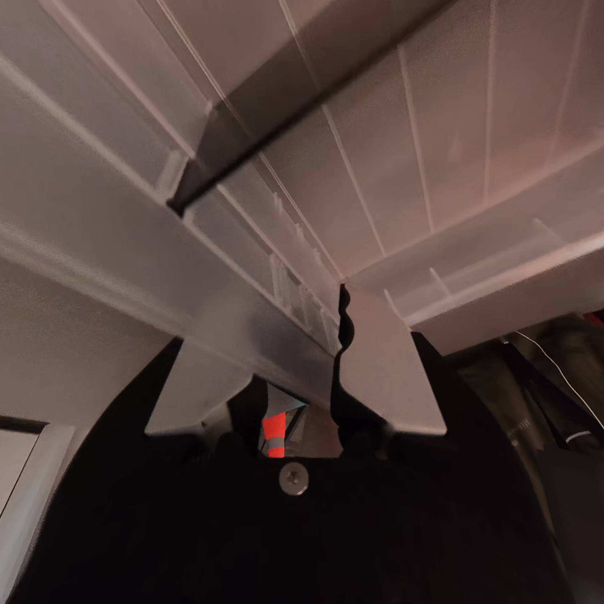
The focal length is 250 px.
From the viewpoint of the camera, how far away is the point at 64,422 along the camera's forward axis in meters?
0.302

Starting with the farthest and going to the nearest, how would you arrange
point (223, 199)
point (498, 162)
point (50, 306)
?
point (50, 306) > point (498, 162) > point (223, 199)

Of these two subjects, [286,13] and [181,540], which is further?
[286,13]

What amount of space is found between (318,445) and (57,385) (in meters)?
0.254

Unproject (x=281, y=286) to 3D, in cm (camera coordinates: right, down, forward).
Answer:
(-0.8, -0.6, 10.1)

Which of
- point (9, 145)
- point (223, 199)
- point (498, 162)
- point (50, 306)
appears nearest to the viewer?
point (9, 145)

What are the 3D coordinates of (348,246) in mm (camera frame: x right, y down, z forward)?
(32, -38, 173)

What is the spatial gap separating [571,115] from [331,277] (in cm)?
15.1

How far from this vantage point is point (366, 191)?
0.145 meters

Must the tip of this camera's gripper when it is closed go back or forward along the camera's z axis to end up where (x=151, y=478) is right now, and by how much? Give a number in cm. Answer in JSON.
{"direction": "back", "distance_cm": 9.0}

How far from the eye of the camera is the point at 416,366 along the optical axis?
7.8 centimetres

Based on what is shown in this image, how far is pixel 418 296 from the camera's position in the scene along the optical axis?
16.7cm

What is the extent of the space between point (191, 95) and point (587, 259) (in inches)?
12.97

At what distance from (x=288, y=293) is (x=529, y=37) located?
0.477 ft

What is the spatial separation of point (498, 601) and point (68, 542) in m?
0.070

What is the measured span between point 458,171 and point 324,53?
0.096 meters

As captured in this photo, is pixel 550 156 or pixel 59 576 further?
pixel 550 156

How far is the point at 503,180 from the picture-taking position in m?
0.154

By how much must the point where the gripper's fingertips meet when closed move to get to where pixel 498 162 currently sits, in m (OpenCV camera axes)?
(0.112, -0.070, 0.001)

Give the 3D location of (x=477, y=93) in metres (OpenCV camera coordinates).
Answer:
(0.081, -0.096, 0.117)

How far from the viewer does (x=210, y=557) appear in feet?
0.133

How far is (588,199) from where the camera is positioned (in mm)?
145

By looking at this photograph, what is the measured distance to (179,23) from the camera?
87mm

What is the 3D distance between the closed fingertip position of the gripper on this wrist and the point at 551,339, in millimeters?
401

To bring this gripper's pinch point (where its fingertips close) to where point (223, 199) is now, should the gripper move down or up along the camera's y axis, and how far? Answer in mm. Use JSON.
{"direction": "up", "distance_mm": 24}

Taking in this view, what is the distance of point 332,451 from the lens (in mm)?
227

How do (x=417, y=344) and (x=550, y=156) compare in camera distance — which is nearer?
(x=417, y=344)
